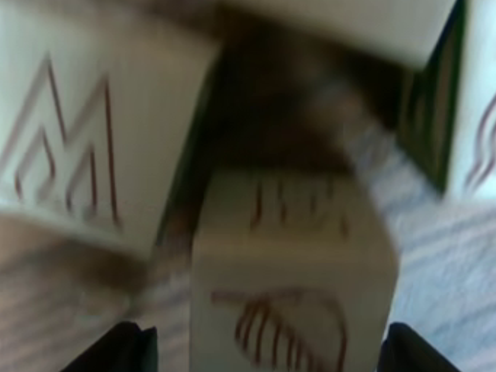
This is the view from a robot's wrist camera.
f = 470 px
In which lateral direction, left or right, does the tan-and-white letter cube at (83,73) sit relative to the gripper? Should be left.
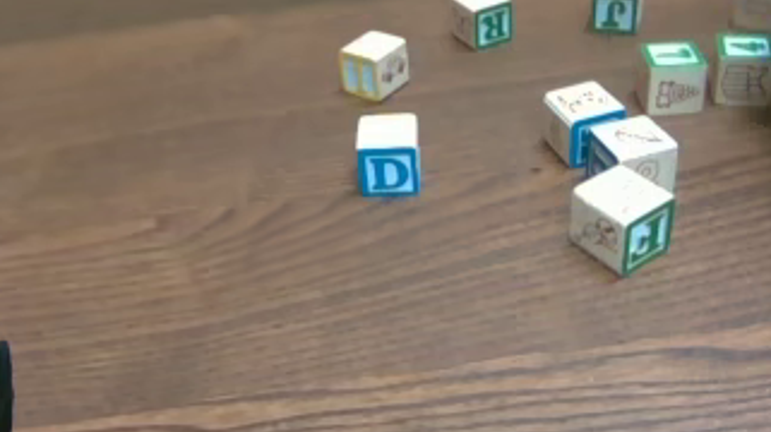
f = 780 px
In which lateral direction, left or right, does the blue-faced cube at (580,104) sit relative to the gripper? Should be right.
